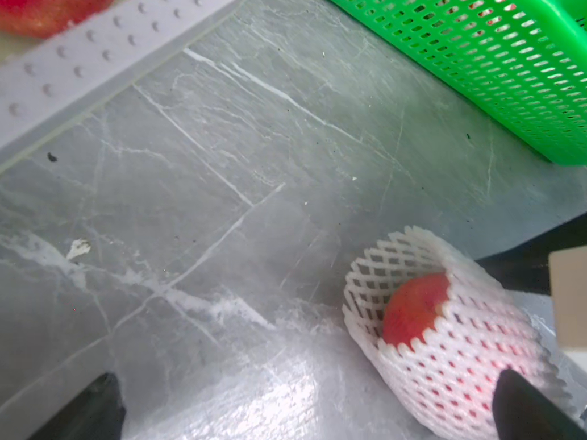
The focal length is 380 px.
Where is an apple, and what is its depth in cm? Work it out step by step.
Position in the image: (415, 307)
Edges: (396, 347), (431, 273)
Apparent size = √((431 − 396)² + (347 − 273)²) = 82 px
Real size ≈ 3.2 cm
Distance = focal length × real size / apparent size = 380 × 3.2 / 82 = 14.8 cm
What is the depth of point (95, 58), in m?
0.075
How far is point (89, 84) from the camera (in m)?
0.074
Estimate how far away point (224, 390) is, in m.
0.156
